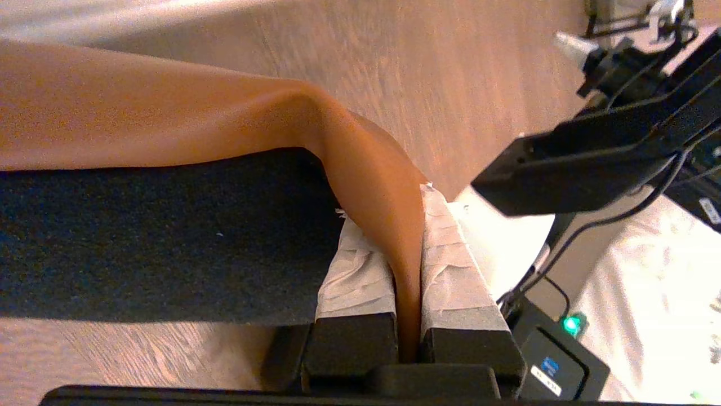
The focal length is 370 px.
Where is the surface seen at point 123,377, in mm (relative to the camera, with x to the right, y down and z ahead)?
(-407, 292, 617)

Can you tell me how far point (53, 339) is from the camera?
1.826 ft

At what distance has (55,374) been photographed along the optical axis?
1.834 ft

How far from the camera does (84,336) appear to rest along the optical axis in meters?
0.581

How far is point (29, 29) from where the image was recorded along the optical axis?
0.484m

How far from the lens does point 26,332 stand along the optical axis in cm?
53.6

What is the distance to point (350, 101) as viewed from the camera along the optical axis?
94.5 centimetres

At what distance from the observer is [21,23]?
1.576 ft

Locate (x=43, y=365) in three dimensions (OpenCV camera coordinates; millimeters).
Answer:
(-484, 241, 549)

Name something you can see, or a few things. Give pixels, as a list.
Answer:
- cushion (169, 185)

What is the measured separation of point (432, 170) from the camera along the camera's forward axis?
102.9 centimetres
